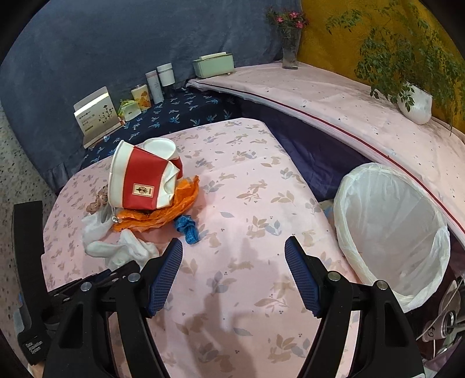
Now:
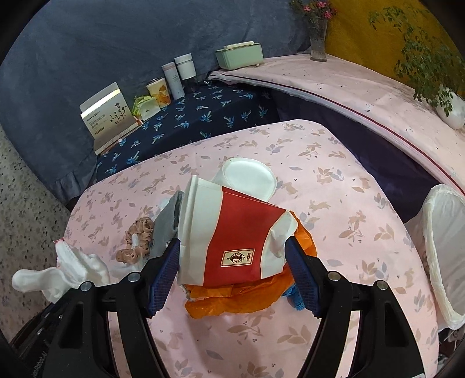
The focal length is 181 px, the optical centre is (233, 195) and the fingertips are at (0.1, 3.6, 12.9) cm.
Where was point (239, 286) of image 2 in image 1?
[147, 214]
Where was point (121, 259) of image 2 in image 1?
[89, 209]
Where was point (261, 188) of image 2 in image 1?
[167, 153]
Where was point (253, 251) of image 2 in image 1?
[153, 188]
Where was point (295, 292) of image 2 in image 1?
[186, 227]
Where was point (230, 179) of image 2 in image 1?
[146, 147]
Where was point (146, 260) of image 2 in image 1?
[104, 207]
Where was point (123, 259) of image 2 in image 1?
[90, 209]
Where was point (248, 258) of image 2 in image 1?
[150, 192]
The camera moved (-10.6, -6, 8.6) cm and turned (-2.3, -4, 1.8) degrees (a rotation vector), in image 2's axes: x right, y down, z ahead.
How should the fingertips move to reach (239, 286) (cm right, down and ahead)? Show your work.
Match in image 1: (147, 214)
Lens distortion: too large to triangulate
Estimated depth ≈ 14.3 cm
Right of the camera ≈ 0.5 cm
Down from the camera ≈ 7.9 cm
From the fingertips = (right, down, depth) - fingertips = (0.5, 7.9, 14.3) - (0.1, 3.6, 12.9) = (0.4, 4.3, 1.4) cm
Is that point where the fingertips would close? no
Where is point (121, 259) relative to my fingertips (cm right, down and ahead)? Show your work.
Match in image 1: (89, 209)
Lens distortion: too large to triangulate
Estimated depth ≈ 19.2 cm
Right of the camera ≈ -14.7 cm
Down from the camera ≈ 8.4 cm
From the fingertips = (right, down, depth) - fingertips = (-14.7, 8.4, 19.2) - (0.1, 3.6, 12.9) = (-14.8, 4.8, 6.3) cm
Is that point where the fingertips would close? no
